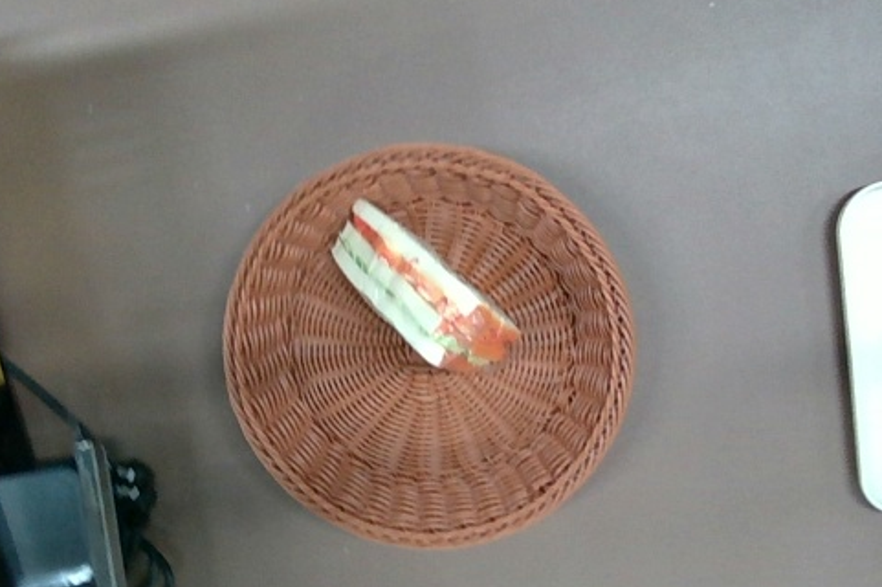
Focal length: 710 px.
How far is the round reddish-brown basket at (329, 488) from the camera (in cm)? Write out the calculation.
Actual span ≈ 29.1 cm
Opposite edges: (223, 331), (633, 360)
Span in the image = √((633 - 223)² + (360 - 331)²) = 411 px
Distance from the camera = focal length × actual span / span in the image = 710 × 29.1 / 411 = 50.3 cm
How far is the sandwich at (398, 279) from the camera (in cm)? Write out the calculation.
Actual span ≈ 14.3 cm
Opposite edges: (342, 231), (493, 362)
Span in the image = √((493 - 342)² + (362 - 231)²) = 200 px
Distance from the camera = focal length × actual span / span in the image = 710 × 14.3 / 200 = 50.8 cm
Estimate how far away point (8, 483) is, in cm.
48.6
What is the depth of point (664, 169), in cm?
53.5
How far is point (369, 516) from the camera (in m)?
0.523
